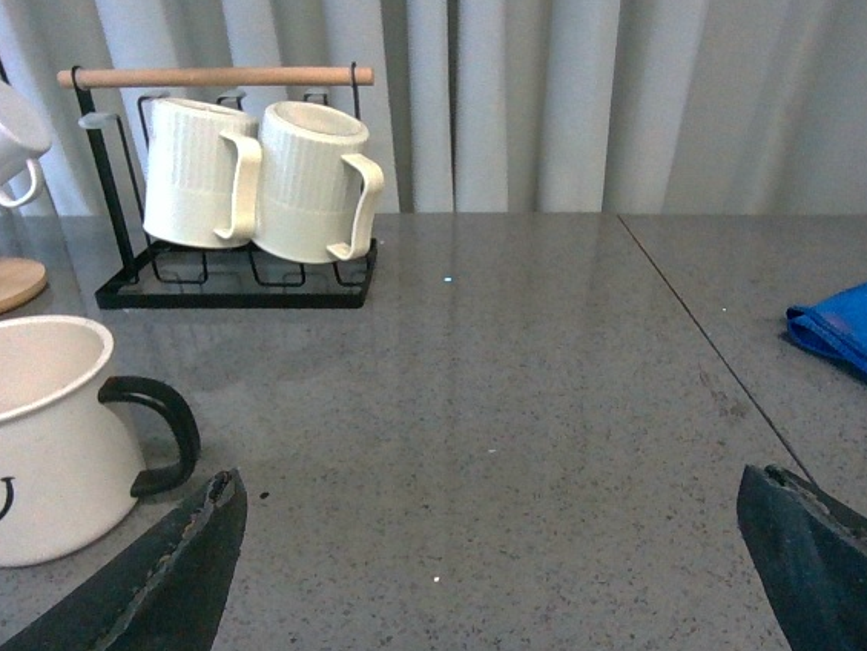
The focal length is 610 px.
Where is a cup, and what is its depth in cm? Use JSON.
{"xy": [29, 435], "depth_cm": 24.7}
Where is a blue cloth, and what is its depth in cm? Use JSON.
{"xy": [861, 330], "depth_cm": 41.2}
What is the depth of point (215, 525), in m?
0.09
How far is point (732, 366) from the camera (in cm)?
42.7
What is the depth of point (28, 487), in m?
0.26
